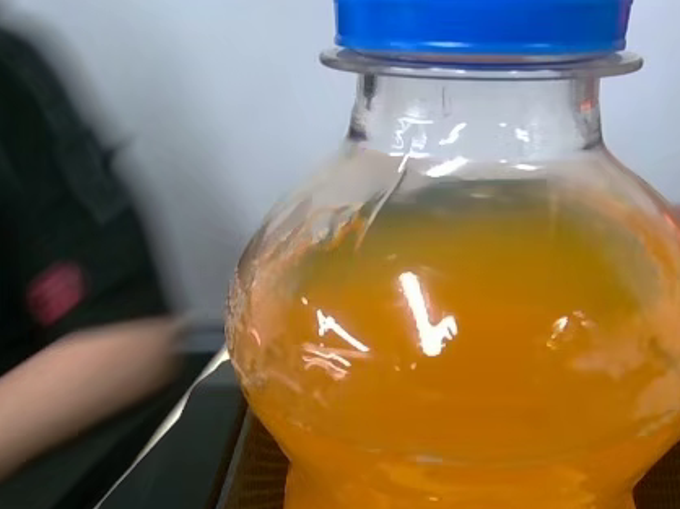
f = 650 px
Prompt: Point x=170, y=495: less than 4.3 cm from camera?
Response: no

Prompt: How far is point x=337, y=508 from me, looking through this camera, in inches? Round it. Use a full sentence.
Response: Measured from the camera, point x=337, y=508 is 3 in away.

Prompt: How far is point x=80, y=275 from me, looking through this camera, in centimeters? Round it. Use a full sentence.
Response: Point x=80, y=275 is at a depth of 61 cm.

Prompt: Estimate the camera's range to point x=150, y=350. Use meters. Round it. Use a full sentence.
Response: The camera is separated from point x=150, y=350 by 0.61 m.

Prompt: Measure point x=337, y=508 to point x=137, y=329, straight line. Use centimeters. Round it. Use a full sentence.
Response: distance from point x=337, y=508 to point x=137, y=329 is roughly 56 cm

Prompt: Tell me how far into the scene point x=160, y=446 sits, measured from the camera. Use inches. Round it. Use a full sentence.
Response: The depth of point x=160, y=446 is 3 in.

